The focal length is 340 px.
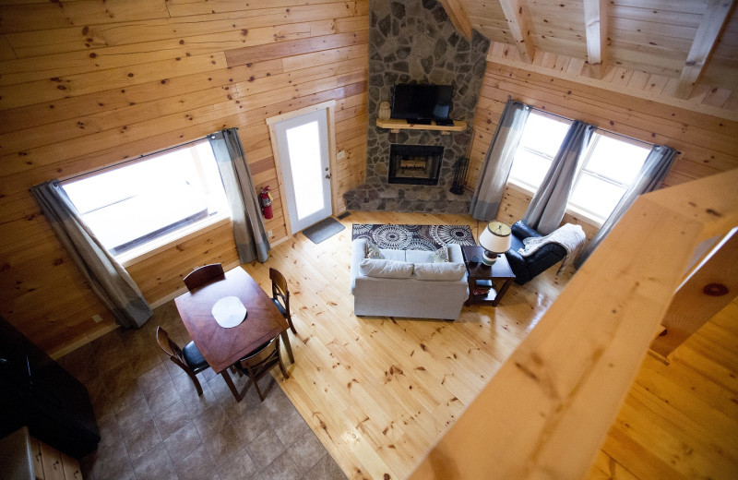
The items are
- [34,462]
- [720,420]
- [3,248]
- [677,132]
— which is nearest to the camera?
[720,420]

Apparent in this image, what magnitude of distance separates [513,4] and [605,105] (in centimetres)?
171

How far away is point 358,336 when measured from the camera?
4168 mm

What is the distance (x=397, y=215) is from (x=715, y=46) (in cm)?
419

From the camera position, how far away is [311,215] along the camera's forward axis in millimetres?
5691

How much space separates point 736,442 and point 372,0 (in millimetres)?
5243

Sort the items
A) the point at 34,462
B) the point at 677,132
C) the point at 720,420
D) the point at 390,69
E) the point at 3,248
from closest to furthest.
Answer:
the point at 720,420, the point at 34,462, the point at 3,248, the point at 677,132, the point at 390,69

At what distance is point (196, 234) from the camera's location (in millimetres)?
4371

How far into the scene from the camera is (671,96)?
3.72m

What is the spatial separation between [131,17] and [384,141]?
144 inches

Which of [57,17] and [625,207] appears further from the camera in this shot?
[625,207]

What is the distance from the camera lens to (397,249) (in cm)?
497

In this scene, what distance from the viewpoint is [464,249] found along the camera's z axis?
4.71 meters

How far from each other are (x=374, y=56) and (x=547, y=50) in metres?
2.31

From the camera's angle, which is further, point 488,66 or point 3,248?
point 488,66

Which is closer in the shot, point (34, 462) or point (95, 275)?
point (34, 462)

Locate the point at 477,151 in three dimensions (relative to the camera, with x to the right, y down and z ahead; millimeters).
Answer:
(1860, -1512, 5852)

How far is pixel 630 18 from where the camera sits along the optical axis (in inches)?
129

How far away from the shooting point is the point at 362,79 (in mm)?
5098

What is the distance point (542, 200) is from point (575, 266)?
3.83ft

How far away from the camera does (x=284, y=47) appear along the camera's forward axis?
13.1 feet

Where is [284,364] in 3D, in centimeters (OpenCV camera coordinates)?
(-96, 141, 388)

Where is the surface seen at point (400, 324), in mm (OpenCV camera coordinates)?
(402, 1065, 4305)
